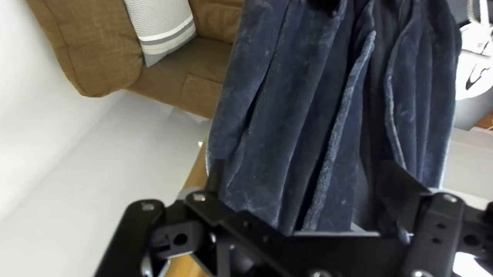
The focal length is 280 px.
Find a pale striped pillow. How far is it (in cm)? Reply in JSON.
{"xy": [162, 27], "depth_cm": 121.2}
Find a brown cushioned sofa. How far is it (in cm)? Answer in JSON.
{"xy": [96, 49], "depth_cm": 115.7}
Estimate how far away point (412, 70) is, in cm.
57.4
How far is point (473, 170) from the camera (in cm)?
145.0
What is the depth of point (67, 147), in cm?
153.3
